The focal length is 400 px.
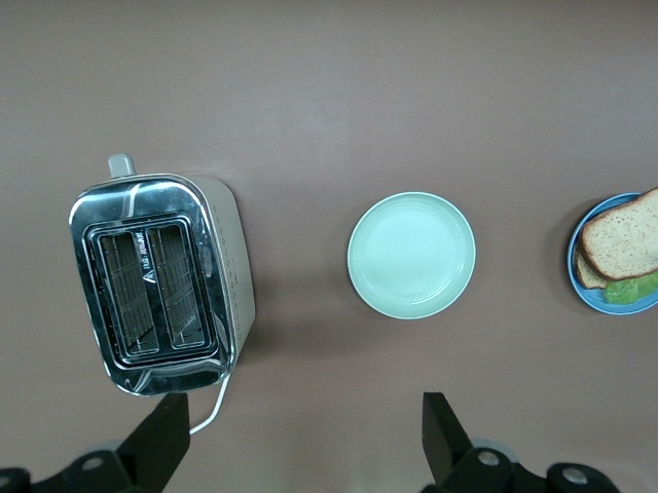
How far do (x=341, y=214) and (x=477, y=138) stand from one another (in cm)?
23.8

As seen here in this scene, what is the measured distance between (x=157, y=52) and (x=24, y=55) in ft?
0.601

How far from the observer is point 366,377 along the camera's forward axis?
0.662 metres

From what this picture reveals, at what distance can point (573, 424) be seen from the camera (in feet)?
2.289

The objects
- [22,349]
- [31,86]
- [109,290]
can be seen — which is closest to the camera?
[109,290]

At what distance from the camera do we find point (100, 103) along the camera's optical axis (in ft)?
1.873

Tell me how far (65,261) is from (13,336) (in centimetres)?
15.0

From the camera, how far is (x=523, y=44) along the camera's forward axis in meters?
0.588

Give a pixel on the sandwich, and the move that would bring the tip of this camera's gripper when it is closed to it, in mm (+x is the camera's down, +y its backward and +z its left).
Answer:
[623, 234], offset (-88, -460, -471)

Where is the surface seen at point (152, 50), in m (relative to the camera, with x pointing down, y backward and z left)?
(-0.286, -0.563, 0.256)

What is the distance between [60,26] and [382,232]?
0.544 meters

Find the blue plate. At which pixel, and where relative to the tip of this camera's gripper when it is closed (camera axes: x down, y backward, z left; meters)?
(615, 308), offset (0.033, -0.485, -0.476)

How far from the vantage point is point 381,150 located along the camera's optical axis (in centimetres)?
60.3

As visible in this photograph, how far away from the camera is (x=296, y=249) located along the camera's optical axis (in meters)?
0.621

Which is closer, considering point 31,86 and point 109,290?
point 109,290

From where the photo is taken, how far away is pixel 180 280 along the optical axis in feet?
1.604

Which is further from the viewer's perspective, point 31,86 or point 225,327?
point 31,86

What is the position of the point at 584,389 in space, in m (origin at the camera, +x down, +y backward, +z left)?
(0.242, -0.688, -0.440)

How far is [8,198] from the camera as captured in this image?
0.586 meters
